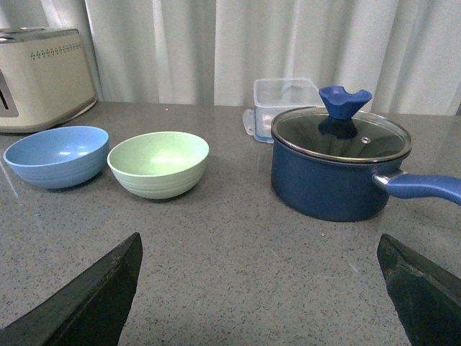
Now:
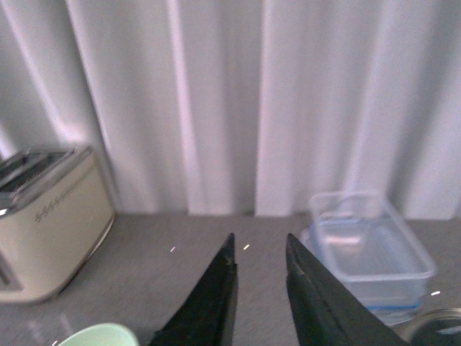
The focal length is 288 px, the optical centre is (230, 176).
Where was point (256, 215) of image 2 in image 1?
[214, 104]
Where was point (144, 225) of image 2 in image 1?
[120, 107]
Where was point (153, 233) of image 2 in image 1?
[126, 110]
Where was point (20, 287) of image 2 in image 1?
[16, 114]
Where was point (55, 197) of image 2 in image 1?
[46, 49]
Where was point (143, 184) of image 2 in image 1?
[121, 71]
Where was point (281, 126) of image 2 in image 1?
[232, 17]
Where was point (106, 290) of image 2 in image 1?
hidden
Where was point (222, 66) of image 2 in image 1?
out of view
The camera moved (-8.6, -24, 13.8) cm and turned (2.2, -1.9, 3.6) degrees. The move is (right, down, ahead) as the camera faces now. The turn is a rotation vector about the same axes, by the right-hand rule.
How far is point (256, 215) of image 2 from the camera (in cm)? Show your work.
Match in image 1: (214, 104)
Lens distortion: small
Corrected for the turn = (214, 104) rotated by (-2.2, 1.9, -3.6) degrees = (220, 117)
Parallax in y = 117 − 215 = -98 px
Pixels from centre = 117 − 176 = -59 px
Depth = (focal length × move down − pixels from centre × move ahead) ÷ parallax = (288 × (-24) − (-59) × 13.8) ÷ (-98) = (-6912 − (-814.2)) ÷ (-98) = -6097.8 ÷ (-98) = 62.2 cm
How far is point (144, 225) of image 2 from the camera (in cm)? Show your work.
Match in image 1: (120, 107)
Lens distortion: small
Corrected for the turn = (120, 107) rotated by (-2.2, 1.9, -3.6) degrees = (128, 126)
Parallax in y = 126 − 225 = -99 px
Pixels from centre = 126 − 176 = -50 px
Depth = (focal length × move down − pixels from centre × move ahead) ÷ parallax = (288 × (-24) − (-50) × 13.8) ÷ (-99) = (-6912 − (-690)) ÷ (-99) = -6222 ÷ (-99) = 62.8 cm
